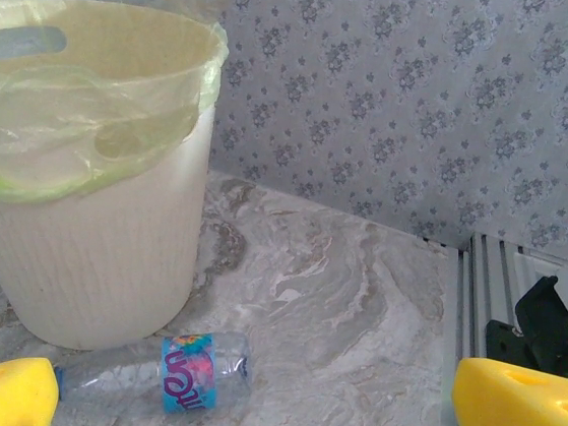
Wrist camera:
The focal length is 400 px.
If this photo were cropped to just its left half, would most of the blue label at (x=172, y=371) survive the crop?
Yes
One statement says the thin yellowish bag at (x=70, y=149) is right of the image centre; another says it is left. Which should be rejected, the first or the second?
The first
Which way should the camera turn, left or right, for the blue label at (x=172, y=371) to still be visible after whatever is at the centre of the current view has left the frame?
Left
